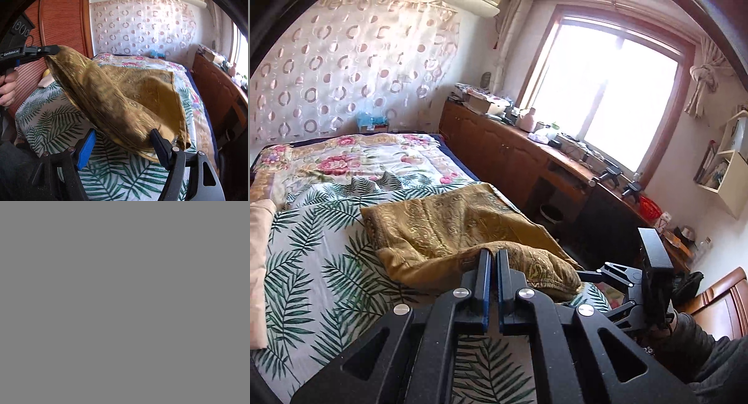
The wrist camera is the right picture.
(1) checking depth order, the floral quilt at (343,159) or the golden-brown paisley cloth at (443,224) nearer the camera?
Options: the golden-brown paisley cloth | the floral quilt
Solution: the golden-brown paisley cloth
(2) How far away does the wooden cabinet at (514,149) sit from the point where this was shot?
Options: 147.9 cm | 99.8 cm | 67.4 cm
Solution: 147.9 cm
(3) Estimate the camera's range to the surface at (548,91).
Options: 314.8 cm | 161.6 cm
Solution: 161.6 cm
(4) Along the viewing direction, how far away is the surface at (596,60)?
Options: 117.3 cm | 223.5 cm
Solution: 117.3 cm
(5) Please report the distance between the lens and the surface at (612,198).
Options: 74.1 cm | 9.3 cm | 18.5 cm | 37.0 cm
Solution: 74.1 cm
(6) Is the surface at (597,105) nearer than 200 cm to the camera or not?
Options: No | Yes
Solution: Yes
